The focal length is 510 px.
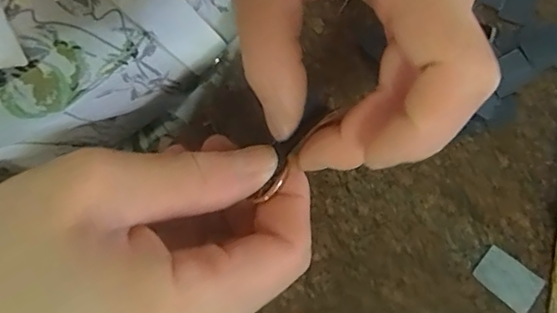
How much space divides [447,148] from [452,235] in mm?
44

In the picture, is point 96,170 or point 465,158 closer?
point 96,170

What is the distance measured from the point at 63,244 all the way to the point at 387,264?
0.491 feet

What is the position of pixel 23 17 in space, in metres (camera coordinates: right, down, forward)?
(-0.092, -0.052, 0.202)

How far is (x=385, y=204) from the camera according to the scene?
0.252 meters

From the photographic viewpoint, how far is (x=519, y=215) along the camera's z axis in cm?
23.9

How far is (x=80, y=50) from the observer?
0.230m

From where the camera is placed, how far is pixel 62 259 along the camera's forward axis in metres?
0.141

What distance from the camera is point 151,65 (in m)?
0.269

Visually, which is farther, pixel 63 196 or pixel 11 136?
pixel 11 136

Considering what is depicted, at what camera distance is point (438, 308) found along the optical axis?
0.236 m

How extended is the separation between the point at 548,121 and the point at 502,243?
6.9 centimetres

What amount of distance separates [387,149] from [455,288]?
0.129 m

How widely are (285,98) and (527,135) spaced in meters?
0.149

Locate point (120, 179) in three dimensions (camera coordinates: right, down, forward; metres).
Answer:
(-0.042, 0.005, 0.153)

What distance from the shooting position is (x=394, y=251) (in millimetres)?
245

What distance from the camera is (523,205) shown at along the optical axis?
0.240 meters

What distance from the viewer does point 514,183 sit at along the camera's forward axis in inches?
9.54

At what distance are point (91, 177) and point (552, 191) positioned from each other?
0.207 m

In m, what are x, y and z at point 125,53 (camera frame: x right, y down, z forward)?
(-0.070, -0.049, 0.251)
